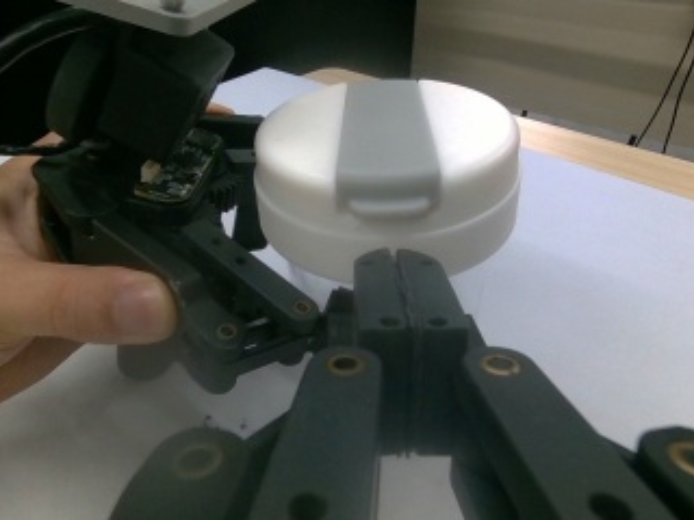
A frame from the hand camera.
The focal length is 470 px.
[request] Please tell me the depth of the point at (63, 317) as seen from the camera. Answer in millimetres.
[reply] about 118 millimetres
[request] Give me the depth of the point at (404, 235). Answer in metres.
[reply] about 0.099 metres
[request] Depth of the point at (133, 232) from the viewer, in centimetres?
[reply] about 12.5 centimetres
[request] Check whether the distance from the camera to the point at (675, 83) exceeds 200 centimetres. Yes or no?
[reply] no
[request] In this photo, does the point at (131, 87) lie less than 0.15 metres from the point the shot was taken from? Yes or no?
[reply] yes
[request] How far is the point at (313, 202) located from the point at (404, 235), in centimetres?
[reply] about 2.7 centimetres
